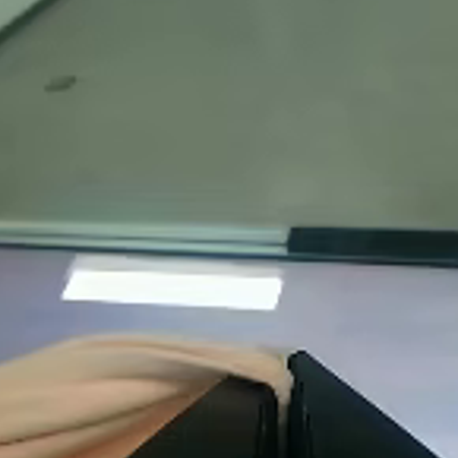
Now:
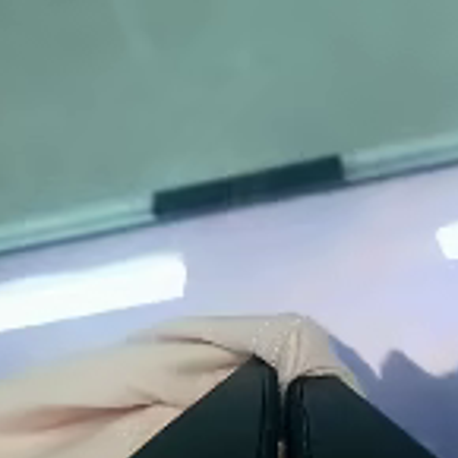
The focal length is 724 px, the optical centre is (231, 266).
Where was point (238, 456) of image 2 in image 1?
on the gripper
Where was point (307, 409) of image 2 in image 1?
on the gripper
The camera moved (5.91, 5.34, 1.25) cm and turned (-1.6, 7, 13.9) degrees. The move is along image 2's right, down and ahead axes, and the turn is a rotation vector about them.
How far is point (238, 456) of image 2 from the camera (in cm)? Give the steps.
Same point in image 1: it moves with the camera, so can't triangulate
Depth ≈ 11.2 cm
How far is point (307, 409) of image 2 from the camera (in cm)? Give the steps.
Same point in image 1: it moves with the camera, so can't triangulate
Depth ≈ 13.3 cm
